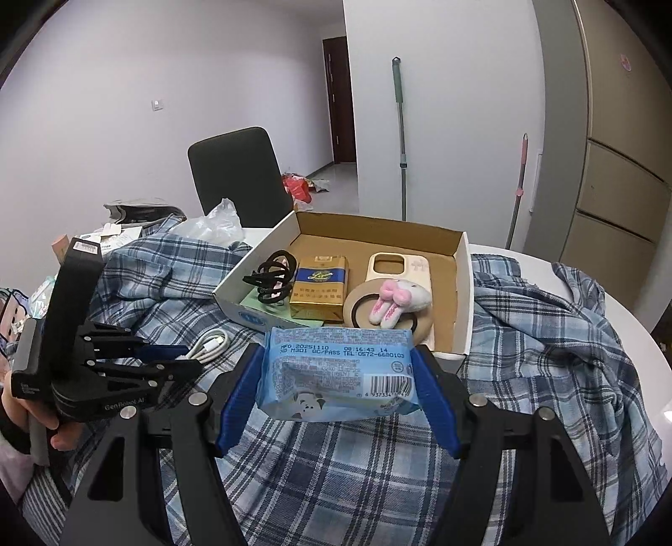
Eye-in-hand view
Report the depth value at the surface at column 493, row 191. Write numbers in words.
One thousand thirty-eight millimetres.

how far apart the surface at column 556, row 300 and the wipes pack near column 336, row 374
Write numbers in words.
Two hundred fifty millimetres.

The surface at column 556, row 300 or the wipes pack near column 336, row 374: which one is farther away from the camera?
The surface at column 556, row 300.

Estimate depth: the surface at column 243, row 324. Write numbers in words.
Two hundred fifty-six millimetres.

So how far away from us is the surface at column 343, row 185 in this picture? Write numbers in words.
Two thousand nine hundred thirty-five millimetres.

Distance from camera: which is greater, the surface at column 392, row 438 or the surface at column 482, row 108?
The surface at column 482, row 108.

Tell me how far it is between the surface at column 392, row 438 and the surface at column 343, row 185. Write numbers in words.
Three thousand forty-three millimetres.

Report the depth value at the surface at column 418, row 203. Write numbers in words.
One thousand two hundred forty-one millimetres.

